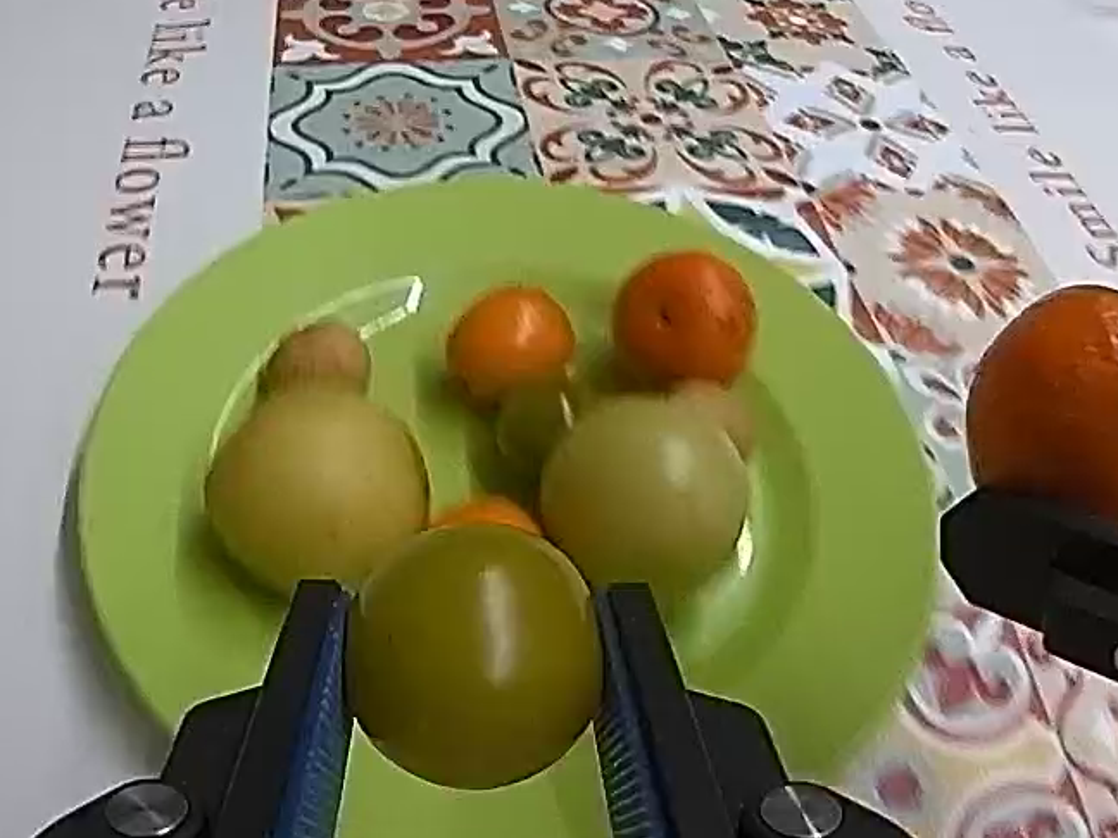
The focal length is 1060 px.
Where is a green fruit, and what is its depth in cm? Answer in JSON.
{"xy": [473, 678], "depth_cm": 10.2}
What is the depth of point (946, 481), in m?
0.291
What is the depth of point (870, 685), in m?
0.222
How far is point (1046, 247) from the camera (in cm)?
37.5
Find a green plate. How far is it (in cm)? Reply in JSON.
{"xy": [847, 552], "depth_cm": 25.3}
